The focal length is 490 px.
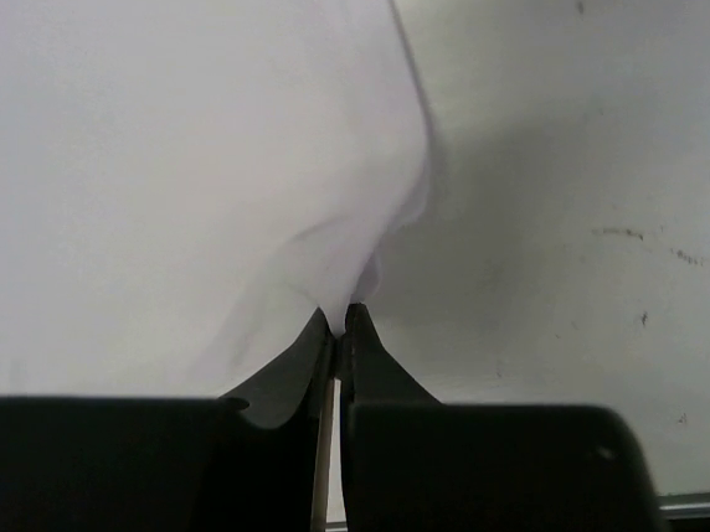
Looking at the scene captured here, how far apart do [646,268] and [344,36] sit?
4.52 inches

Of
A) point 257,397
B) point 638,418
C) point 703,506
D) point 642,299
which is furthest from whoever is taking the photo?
point 703,506

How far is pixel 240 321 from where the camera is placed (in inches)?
7.44

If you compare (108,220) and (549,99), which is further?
(108,220)

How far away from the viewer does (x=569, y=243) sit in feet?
0.491

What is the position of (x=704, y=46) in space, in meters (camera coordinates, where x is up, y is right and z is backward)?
(0.053, 0.085, -0.114)

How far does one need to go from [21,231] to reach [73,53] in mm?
76

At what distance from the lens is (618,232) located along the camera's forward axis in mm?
145

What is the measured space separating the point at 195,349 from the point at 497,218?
0.430 ft

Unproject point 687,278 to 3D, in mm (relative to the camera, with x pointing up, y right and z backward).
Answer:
(-4, 105, -150)

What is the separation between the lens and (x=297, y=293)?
17.7cm

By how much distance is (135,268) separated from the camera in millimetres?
182

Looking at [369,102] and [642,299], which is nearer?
[369,102]

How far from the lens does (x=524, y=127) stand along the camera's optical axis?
13.2 cm

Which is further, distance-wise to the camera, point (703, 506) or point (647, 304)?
point (703, 506)

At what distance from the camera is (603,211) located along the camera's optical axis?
0.142 metres

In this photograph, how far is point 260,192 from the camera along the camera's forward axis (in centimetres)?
15.6

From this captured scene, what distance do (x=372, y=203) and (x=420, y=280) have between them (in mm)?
33

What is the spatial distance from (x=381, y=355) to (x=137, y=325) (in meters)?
0.137

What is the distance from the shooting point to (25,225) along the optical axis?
0.179 metres

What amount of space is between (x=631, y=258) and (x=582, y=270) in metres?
0.015

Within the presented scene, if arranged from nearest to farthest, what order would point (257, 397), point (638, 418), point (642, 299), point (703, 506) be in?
1. point (257, 397)
2. point (642, 299)
3. point (638, 418)
4. point (703, 506)

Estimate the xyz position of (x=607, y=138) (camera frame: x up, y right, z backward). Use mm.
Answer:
(35, 69, -130)
